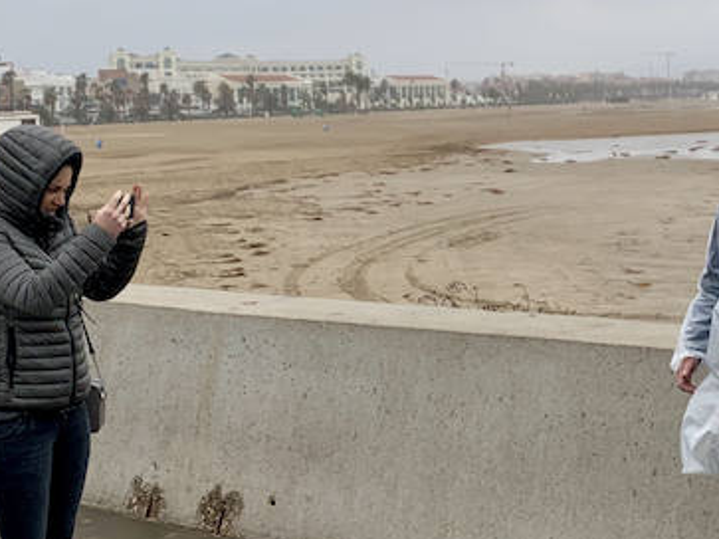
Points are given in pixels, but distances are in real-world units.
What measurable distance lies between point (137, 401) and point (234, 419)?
20.4 inches

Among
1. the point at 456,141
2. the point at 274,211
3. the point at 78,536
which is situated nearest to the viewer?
the point at 78,536

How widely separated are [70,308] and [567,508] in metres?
1.73

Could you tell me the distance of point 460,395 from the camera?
4566 millimetres

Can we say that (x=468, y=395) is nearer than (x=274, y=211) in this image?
Yes

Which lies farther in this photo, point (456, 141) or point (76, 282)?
point (456, 141)

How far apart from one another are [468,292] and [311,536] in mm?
11042

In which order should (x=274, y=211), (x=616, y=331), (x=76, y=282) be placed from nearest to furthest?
(x=76, y=282) → (x=616, y=331) → (x=274, y=211)

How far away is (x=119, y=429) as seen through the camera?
562 centimetres

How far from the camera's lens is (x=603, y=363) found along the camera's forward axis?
4.18 meters

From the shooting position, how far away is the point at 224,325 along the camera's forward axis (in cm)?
531

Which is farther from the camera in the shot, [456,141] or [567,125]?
[567,125]

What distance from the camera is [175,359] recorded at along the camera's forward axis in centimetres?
548

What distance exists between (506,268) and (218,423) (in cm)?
1293

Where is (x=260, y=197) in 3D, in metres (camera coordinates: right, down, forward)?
(-2.28, -1.72, 30.83)

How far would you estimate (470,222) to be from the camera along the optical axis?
77.9ft

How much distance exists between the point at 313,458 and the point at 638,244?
15.5 metres

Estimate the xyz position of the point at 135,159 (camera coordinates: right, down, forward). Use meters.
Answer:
(-7.94, -4.01, 47.92)

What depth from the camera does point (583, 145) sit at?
169 ft

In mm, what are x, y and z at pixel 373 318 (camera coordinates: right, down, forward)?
(59, 185, 5024)

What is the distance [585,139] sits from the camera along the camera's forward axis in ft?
186

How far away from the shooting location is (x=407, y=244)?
68.7 feet

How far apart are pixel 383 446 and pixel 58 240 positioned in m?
1.60
